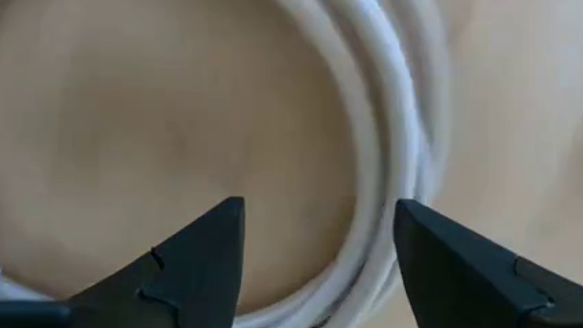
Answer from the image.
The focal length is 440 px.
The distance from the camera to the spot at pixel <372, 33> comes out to 0.106 metres.
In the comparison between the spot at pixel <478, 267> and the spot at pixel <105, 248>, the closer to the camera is the spot at pixel <478, 267>.
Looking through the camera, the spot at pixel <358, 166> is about 0.122 metres away.
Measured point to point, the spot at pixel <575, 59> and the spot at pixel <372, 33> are 0.064 metres apart.
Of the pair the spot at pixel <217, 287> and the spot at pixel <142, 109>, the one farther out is the spot at pixel <142, 109>.
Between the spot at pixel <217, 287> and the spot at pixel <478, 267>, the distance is 0.044 metres.
